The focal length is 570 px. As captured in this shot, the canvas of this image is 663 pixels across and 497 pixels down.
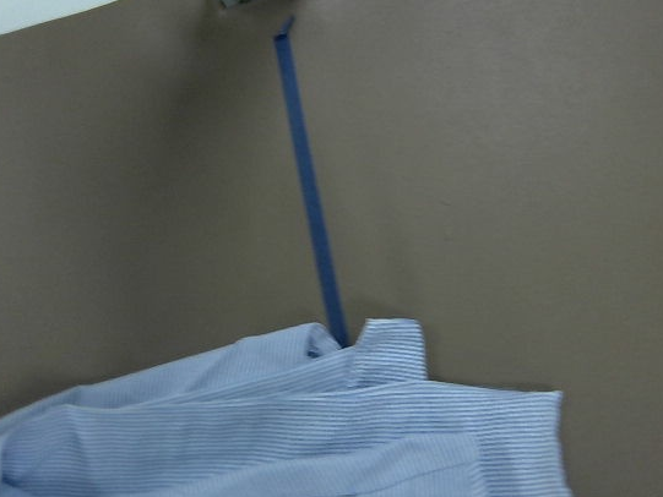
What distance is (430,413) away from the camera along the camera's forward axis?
0.310 m

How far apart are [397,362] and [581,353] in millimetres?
101

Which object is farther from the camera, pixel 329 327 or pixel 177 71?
pixel 177 71

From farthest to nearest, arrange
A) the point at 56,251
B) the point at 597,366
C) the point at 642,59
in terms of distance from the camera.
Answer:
the point at 56,251, the point at 642,59, the point at 597,366

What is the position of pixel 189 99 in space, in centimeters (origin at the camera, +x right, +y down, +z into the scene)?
(-9.2, -9.6, 37.0)

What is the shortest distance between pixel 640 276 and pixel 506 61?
0.150 m

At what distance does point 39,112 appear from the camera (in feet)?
1.265

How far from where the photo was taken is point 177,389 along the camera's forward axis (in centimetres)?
33.5

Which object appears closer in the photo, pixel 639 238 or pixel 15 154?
pixel 639 238

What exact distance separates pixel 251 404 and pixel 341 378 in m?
0.053

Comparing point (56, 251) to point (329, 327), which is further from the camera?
point (56, 251)

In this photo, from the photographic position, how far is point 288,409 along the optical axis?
0.321 meters

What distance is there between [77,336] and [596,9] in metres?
0.376

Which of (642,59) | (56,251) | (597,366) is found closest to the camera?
(597,366)

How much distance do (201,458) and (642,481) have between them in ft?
0.781

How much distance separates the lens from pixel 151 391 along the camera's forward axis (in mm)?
337

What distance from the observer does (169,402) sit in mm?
333

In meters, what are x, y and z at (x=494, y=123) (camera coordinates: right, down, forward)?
(0.098, -0.076, 0.338)

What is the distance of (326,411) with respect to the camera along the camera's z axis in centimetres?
31.7

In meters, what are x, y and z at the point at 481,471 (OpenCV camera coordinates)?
(0.080, 0.120, 0.301)

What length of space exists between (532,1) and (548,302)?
189 millimetres

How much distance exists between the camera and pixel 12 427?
34.6cm

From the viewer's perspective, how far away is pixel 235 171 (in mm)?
357
